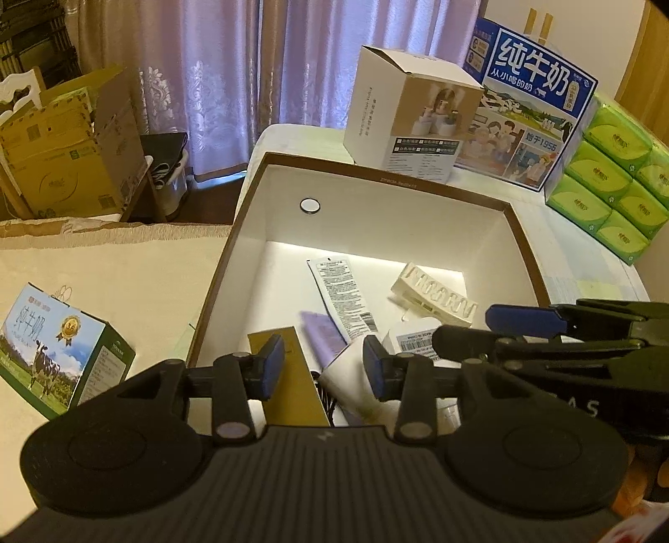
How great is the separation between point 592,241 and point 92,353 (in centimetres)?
92.9

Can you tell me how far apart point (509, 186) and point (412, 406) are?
588mm

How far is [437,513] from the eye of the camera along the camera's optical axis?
3.7 cm

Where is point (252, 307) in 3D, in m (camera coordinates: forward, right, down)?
(0.295, -0.071, 0.041)

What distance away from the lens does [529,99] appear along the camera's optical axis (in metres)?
0.383

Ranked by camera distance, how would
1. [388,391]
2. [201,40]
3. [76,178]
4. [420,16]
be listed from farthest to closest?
[201,40], [420,16], [76,178], [388,391]

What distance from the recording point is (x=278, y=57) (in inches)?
40.34

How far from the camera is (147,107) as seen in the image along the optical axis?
1.195m

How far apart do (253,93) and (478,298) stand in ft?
4.188

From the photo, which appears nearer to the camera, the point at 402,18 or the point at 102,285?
the point at 102,285

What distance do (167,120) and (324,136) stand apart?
3.899 feet

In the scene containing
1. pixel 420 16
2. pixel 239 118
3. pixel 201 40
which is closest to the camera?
pixel 420 16

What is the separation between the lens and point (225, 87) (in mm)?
1188

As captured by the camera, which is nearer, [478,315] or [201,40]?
[478,315]

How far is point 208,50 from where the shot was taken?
103.4cm

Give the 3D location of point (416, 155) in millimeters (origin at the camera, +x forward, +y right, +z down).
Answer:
(401, 125, -153)

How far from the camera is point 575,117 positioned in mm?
377

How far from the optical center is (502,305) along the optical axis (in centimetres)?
18.2

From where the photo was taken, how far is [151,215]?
1139 mm

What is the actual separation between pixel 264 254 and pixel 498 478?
12.35 inches

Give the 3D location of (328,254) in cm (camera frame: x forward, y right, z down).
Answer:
(35.0, 0.3, -1.3)

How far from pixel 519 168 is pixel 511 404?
58.1 centimetres

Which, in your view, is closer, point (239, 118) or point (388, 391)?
point (388, 391)
